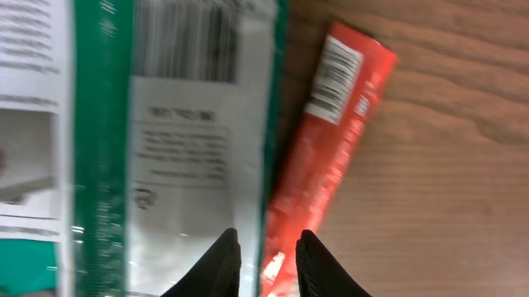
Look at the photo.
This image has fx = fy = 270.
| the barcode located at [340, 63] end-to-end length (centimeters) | 3.2 |
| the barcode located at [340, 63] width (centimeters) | 1.6 |
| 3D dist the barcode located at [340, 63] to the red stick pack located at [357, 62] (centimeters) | 0.8 |
